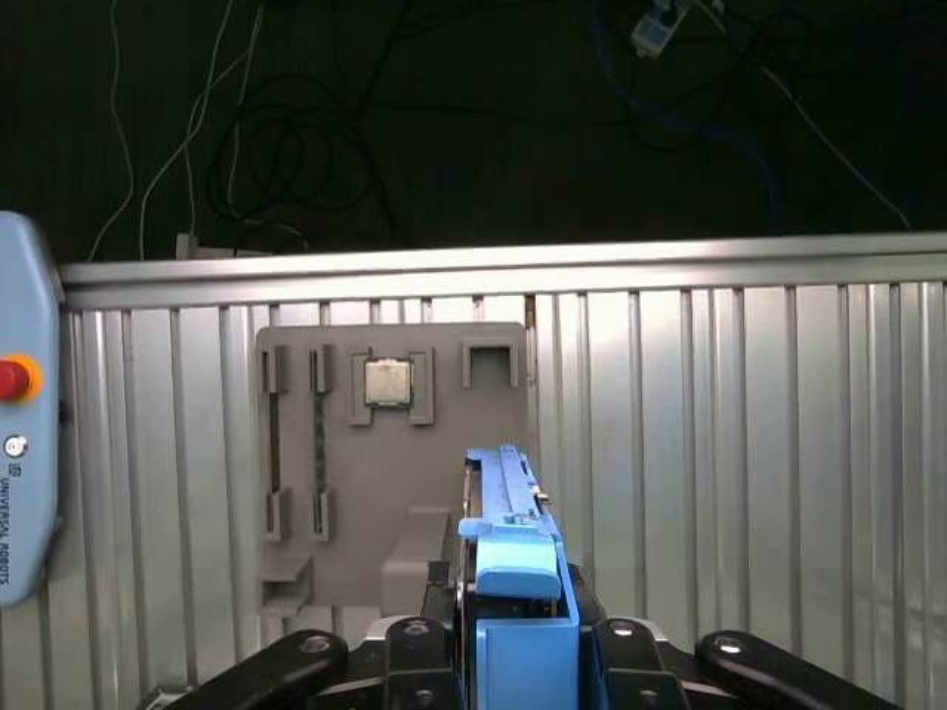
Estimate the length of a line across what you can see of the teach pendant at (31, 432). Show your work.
True span ≈ 27.8 cm
Edge pixels: (31, 221), (31, 592)
Span in pixels = 592 - 221 = 371 px
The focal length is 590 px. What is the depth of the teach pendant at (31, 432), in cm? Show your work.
Distance = focal length × true span / span in pixels = 590 × 27.8 / 371 = 44.2 cm
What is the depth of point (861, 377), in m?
0.444
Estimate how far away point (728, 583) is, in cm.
45.0
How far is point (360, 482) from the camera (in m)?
0.447
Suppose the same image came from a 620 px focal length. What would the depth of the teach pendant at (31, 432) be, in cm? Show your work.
Distance = focal length × true span / span in pixels = 620 × 27.8 / 371 = 46.5 cm
